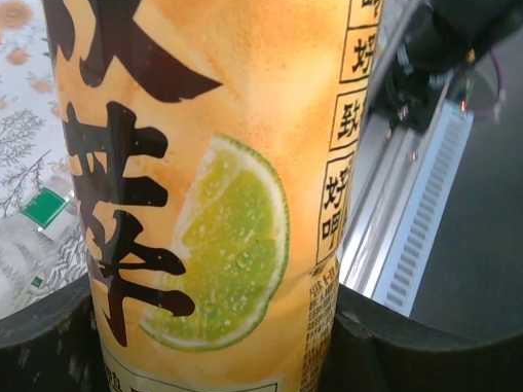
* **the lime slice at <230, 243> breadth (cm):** 1.9
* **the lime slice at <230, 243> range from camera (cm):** 6.2
